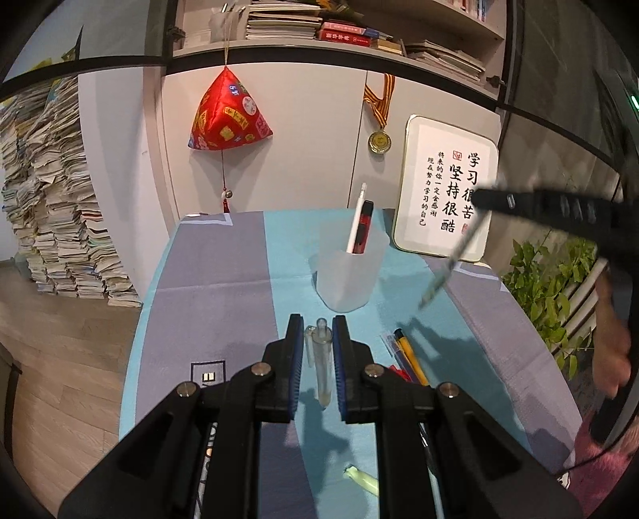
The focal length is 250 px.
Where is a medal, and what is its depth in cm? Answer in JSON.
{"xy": [380, 141], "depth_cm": 59.7}
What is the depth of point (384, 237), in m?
0.268
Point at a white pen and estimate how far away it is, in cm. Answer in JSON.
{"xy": [360, 201], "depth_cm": 28.2}
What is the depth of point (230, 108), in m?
0.389
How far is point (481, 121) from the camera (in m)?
0.583
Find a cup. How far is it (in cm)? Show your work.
Position in the image: (347, 278)
Opposite edges: (318, 264), (379, 268)
Size in the image = √((379 - 318)² + (268 - 264)²) = 61 px
True size ≈ 7.0 cm
Depth = focal length × true size / size in the image = 250 × 7.0 / 61 = 28.7 cm
